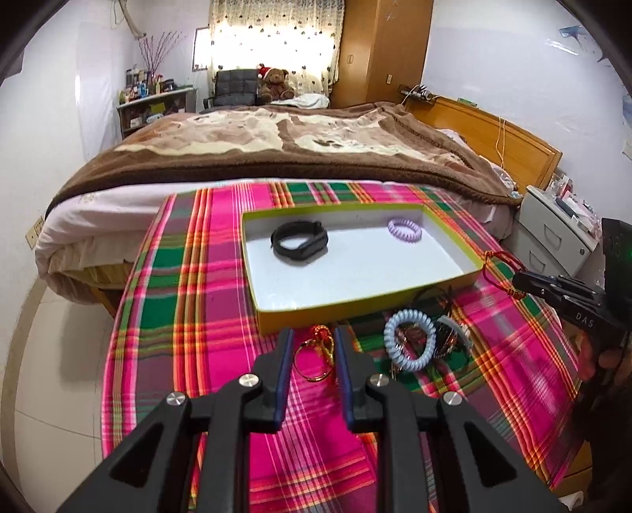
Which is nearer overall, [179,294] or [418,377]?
[418,377]

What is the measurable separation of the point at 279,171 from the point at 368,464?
0.552 m

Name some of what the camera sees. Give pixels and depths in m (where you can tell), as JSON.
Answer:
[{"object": "white nightstand", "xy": [553, 232]}, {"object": "yellow-rimmed white box", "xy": [450, 281], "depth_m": 0.234}, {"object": "black band", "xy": [300, 240]}, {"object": "purple coil tie", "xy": [405, 231]}, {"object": "light blue coil tie", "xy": [411, 339]}, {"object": "brown blanket", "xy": [277, 150]}]

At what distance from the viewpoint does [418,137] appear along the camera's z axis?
1.182 metres

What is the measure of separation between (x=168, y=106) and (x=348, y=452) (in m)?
2.683

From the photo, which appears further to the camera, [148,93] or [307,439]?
[148,93]

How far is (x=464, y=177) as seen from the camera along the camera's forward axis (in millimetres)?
672

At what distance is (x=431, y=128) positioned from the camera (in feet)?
4.124

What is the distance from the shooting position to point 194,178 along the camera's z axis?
0.479 meters

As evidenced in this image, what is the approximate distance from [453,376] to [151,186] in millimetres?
635

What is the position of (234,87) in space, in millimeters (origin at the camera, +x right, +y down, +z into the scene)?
(-767, -1792, 1777)

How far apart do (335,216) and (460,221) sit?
0.883ft

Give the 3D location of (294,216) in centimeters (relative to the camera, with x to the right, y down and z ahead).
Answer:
(-2.3, -6.9, 29.9)

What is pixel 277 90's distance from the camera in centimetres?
191.8

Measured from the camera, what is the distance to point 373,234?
1.057 ft

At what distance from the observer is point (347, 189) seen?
417 millimetres

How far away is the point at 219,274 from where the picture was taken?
243 millimetres

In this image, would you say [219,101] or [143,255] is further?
[219,101]
